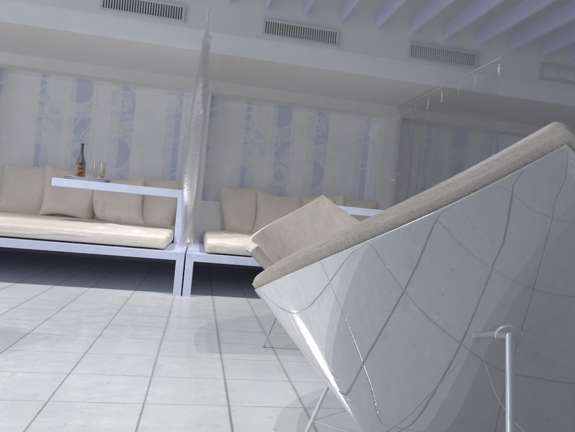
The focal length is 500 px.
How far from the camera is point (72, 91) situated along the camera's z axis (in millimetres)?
5371

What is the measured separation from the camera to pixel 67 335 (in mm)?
2190

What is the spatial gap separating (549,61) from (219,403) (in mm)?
4958

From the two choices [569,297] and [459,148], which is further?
[459,148]

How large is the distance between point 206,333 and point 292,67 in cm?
300

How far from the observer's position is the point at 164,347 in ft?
7.04

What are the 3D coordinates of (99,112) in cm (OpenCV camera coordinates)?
(-204, -112, 542)

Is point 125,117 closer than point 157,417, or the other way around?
point 157,417

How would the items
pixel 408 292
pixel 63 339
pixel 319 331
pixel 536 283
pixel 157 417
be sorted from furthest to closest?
pixel 63 339 > pixel 157 417 > pixel 319 331 > pixel 408 292 > pixel 536 283

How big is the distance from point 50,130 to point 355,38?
131 inches

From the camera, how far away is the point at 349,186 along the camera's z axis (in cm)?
592

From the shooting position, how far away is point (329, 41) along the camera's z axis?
4604 millimetres

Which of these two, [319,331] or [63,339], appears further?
[63,339]

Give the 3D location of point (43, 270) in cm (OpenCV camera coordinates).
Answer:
(-195, 44, 398)

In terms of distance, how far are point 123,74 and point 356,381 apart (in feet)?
16.7

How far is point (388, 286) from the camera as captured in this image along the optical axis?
0.76 meters

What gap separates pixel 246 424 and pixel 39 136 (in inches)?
191

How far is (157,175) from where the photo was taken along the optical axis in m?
5.54

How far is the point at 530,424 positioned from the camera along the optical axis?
2.73 ft

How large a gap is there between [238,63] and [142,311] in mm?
2738

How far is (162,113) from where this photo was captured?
218 inches

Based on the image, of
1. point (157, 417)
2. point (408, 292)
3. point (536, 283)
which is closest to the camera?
point (536, 283)

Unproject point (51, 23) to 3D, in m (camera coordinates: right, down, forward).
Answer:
(-1.99, -1.62, 4.21)
